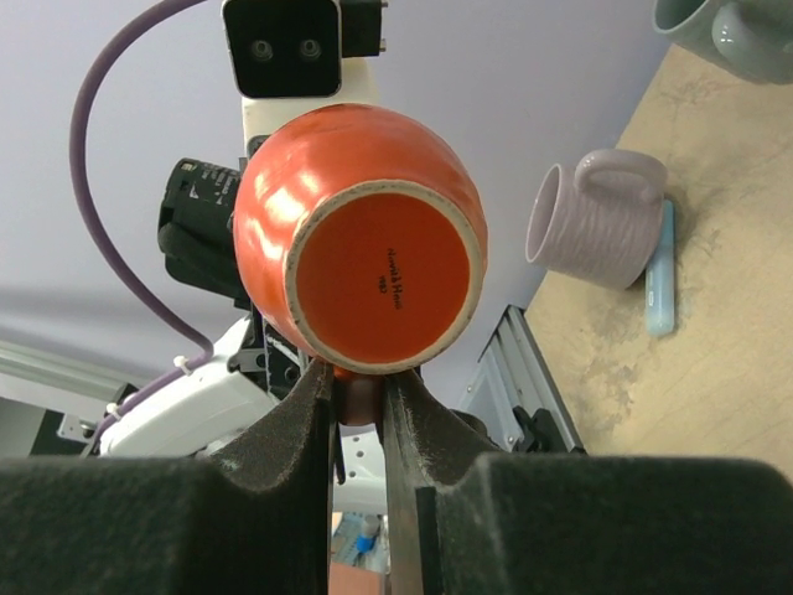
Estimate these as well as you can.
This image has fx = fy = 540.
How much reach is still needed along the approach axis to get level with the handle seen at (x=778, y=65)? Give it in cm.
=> approx. 24.2 cm
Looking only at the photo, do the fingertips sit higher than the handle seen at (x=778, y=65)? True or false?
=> false
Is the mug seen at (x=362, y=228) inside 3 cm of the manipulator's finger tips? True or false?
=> false
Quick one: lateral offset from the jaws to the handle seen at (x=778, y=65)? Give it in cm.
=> right by 25.8 cm
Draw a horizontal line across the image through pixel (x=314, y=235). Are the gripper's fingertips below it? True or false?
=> true
